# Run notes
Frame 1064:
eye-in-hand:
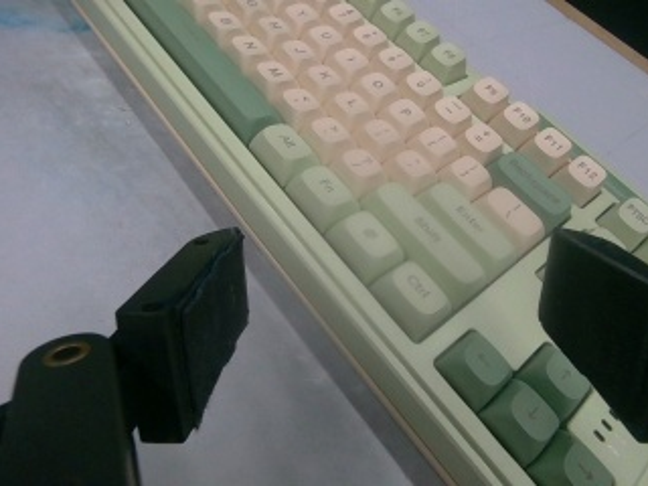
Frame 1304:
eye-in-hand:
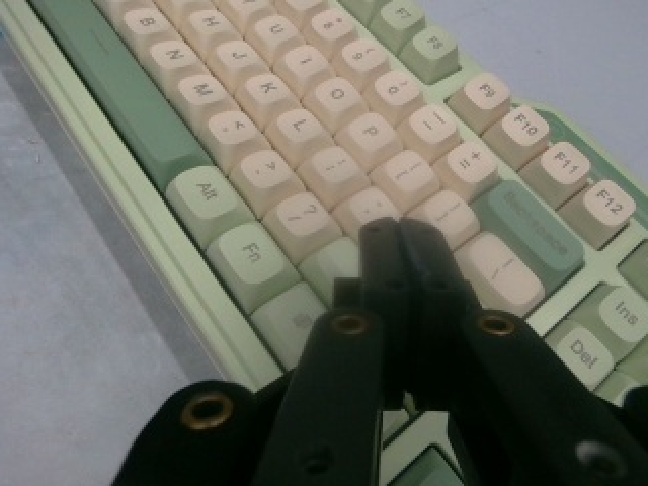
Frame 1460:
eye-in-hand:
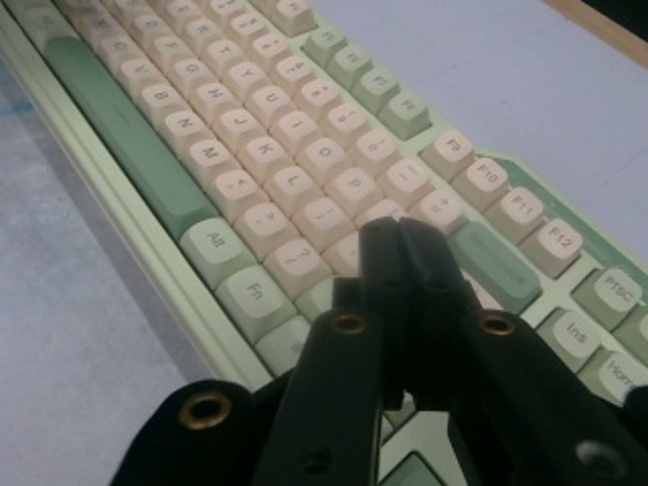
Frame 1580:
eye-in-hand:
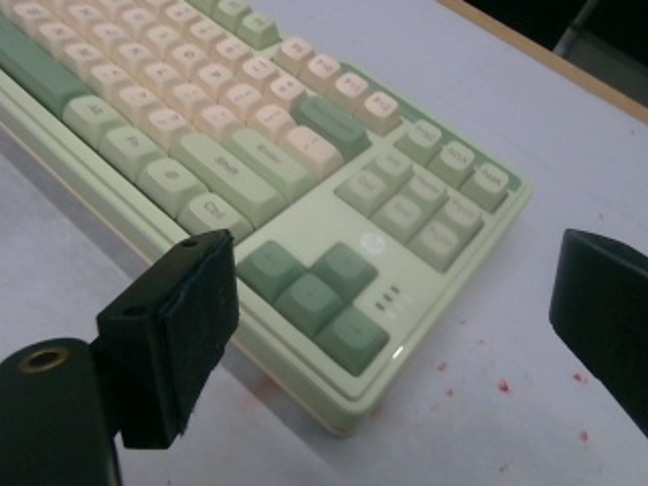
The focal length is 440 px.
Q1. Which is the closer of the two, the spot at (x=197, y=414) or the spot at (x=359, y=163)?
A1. The spot at (x=197, y=414).

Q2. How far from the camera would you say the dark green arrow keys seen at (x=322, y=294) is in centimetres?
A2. 15.2 cm.

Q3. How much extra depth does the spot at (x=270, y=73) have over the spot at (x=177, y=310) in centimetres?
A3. 14.5 cm.

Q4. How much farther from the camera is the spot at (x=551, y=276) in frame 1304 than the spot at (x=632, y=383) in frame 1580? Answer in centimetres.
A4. 5.2 cm.

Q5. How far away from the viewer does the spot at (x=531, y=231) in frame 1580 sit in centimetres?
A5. 24.2 cm.

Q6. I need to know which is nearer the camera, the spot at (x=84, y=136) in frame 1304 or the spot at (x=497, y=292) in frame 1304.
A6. The spot at (x=497, y=292) in frame 1304.

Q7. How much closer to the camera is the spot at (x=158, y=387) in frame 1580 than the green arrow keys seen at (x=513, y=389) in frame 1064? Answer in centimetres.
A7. 5.5 cm.

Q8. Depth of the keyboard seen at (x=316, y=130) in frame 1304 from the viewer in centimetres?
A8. 14.4 cm.

